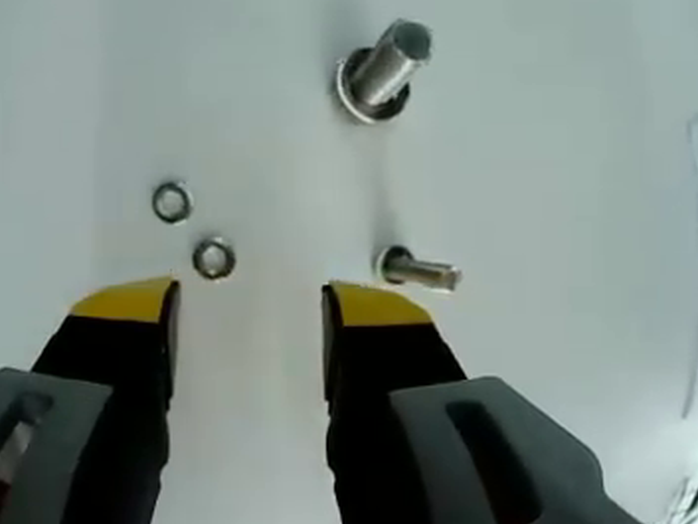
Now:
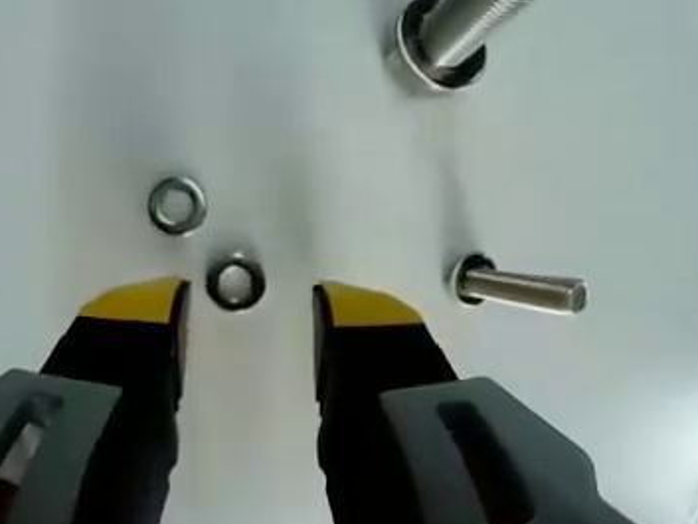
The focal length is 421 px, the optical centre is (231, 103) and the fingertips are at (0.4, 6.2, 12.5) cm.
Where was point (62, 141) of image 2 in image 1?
[85, 156]
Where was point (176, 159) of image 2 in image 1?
[170, 168]
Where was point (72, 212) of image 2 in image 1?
[92, 209]
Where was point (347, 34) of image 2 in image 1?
[302, 75]
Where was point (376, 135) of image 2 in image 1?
[320, 155]
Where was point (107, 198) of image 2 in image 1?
[116, 200]
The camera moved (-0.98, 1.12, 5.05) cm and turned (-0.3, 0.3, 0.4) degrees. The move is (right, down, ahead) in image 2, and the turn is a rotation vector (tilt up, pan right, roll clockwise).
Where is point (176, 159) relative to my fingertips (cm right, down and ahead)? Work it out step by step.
Same point in image 1: (170, 168)
Lens distortion: small
Corrected for the turn = (170, 168) rotated by (0.3, -0.3, -0.4) degrees = (168, 166)
Shift in x = 168 − 176 = -8 px, too small to triangulate
Estimated depth ≈ 13.6 cm
Right of the camera = (x − centre x) × depth / focal length = (176 − 231) × 13.6 / 421 = -1.8 cm
Down from the camera = (y − centre y) × depth / focal length = (159 − 103) × 13.6 / 421 = 1.8 cm
Offset = (right, down, depth) − fingertips = (-1.8, 1.8, 13.6) − (0.4, 6.2, 12.5) = (-2.2, -4.4, 1.1) cm
Between the fingers? no
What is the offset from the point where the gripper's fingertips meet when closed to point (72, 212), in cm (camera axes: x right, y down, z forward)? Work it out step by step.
Same point in image 1: (92, 209)
Lens distortion: too large to triangulate
Estimated depth ≈ 13.1 cm
Right of the camera ≈ -5.4 cm
Down from the camera ≈ 3.7 cm
Offset = (right, down, depth) − fingertips = (-5.4, 3.7, 13.1) − (0.4, 6.2, 12.5) = (-5.8, -2.5, 0.6) cm
Between the fingers? no
